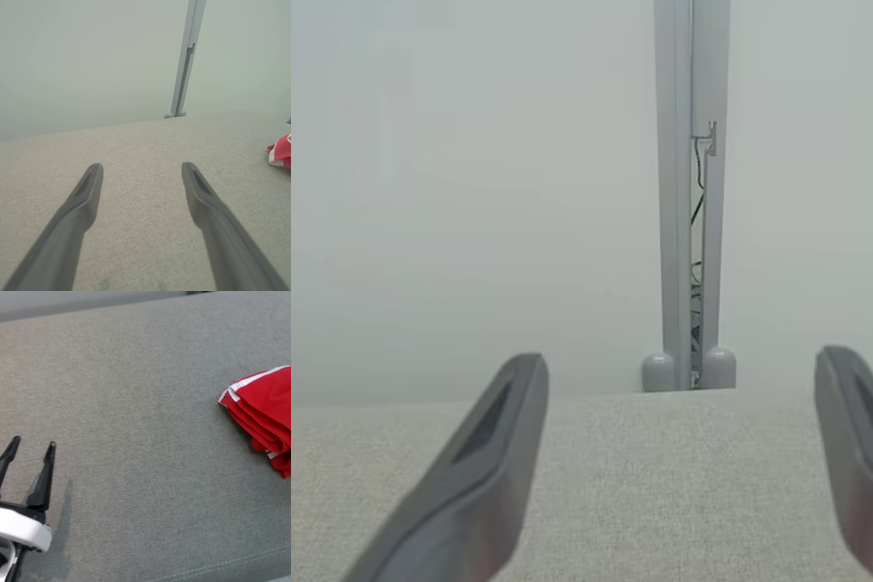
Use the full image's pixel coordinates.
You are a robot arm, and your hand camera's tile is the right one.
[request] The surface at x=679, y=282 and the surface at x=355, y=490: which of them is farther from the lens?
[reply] The surface at x=679, y=282.
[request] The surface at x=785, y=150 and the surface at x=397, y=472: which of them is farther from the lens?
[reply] The surface at x=785, y=150.
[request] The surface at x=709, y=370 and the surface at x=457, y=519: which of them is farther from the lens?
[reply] The surface at x=709, y=370.
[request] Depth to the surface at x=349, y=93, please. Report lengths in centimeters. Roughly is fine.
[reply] 69 cm.
